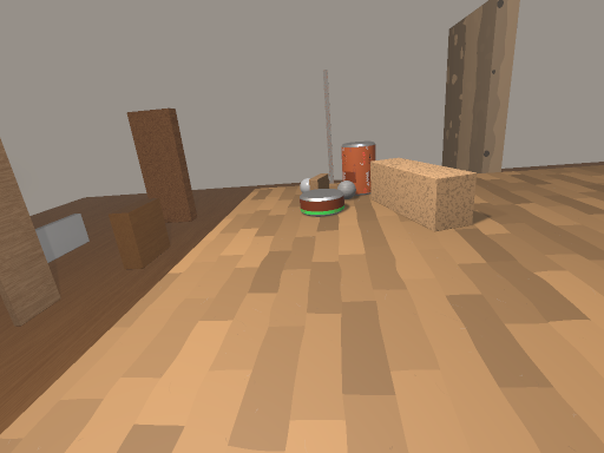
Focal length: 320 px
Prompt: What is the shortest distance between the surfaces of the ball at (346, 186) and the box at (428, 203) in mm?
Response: 32mm

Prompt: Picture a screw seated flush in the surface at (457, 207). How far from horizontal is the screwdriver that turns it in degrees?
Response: 0°

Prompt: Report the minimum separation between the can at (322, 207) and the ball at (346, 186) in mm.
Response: 29mm

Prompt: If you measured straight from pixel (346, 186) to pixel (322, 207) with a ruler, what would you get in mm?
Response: 112mm

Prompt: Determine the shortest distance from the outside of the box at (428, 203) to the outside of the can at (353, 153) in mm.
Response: 37mm

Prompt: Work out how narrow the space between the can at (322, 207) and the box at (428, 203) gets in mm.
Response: 71mm

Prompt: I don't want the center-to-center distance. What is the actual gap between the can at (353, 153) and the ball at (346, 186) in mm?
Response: 9mm

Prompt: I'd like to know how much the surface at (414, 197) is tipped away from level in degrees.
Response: 90°

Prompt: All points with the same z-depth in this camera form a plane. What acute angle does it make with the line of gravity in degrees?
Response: 19°

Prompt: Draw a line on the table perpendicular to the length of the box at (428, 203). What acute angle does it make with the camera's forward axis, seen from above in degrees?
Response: 77°

